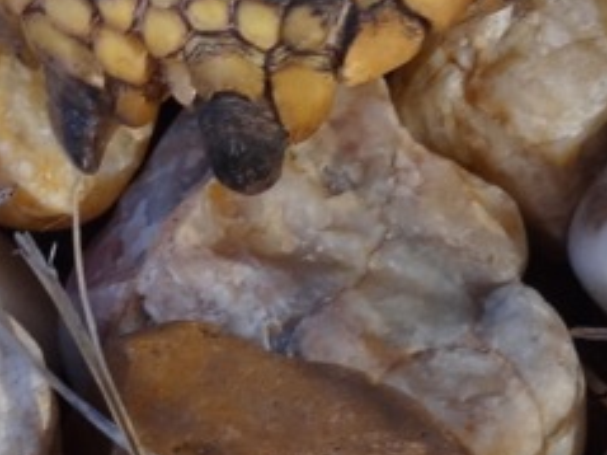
Operator: What's the distance to the pebble located at x=372, y=301 from the camera position?
Robot: 22.4 centimeters.
Operator: How far from point x=250, y=8 is the pebble located at x=372, y=301?
Robot: 3.0 centimeters.
Operator: If I'm looking through this camera, how far away is point x=382, y=265?
Robot: 22.6 centimeters.
Operator: Looking at this photo, what's the depth of point x=67, y=47?
Robot: 21.7 centimeters.
